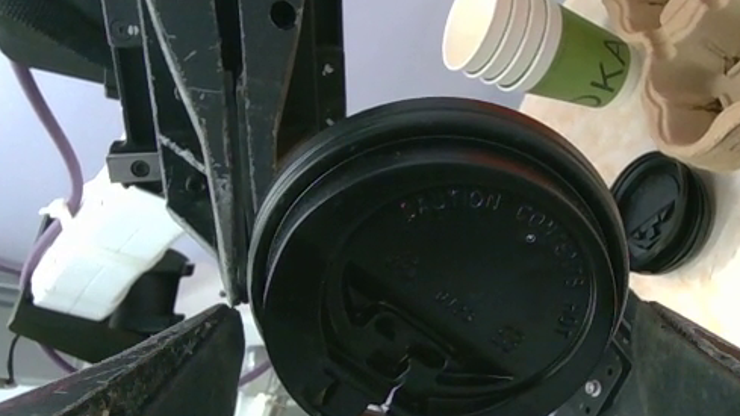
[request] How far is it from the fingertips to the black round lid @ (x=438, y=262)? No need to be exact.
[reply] 12 mm.
